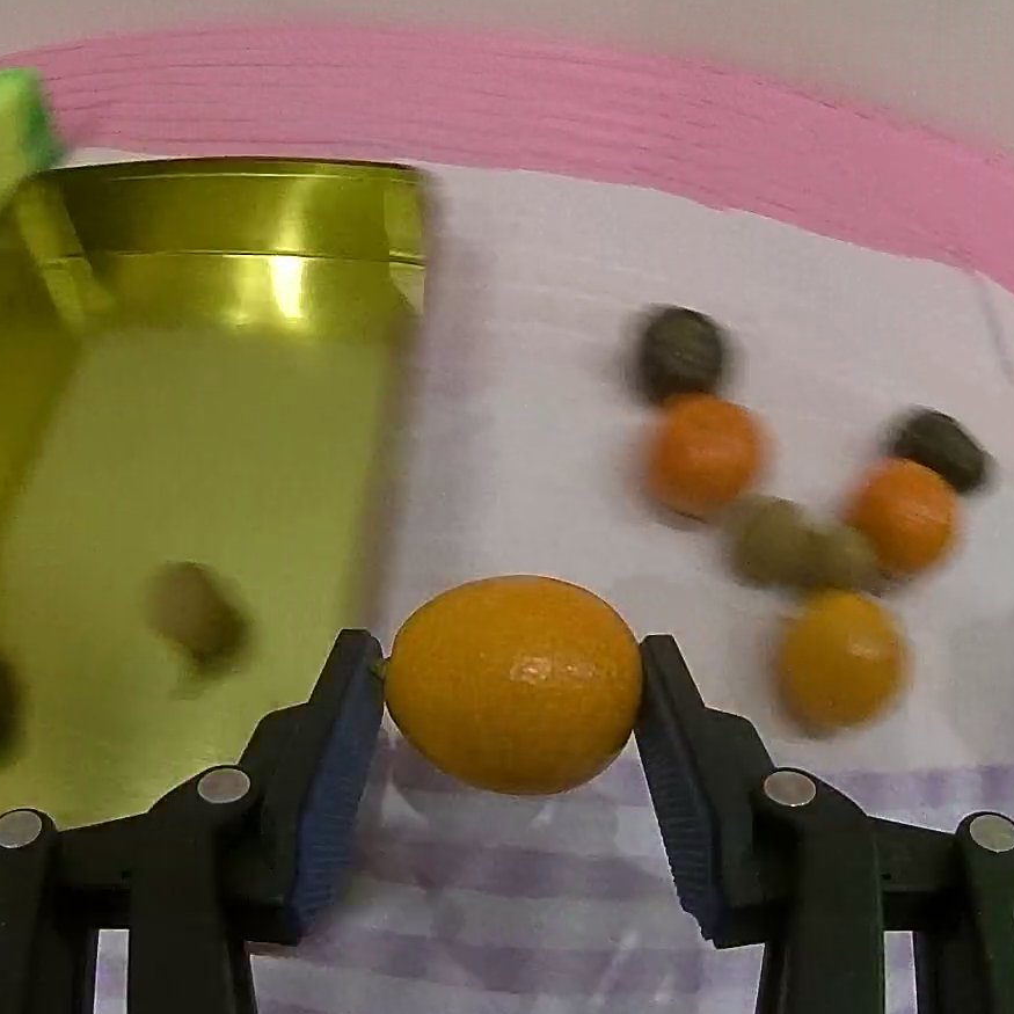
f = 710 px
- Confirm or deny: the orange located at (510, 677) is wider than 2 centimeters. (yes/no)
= yes
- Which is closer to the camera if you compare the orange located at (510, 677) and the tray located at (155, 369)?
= orange
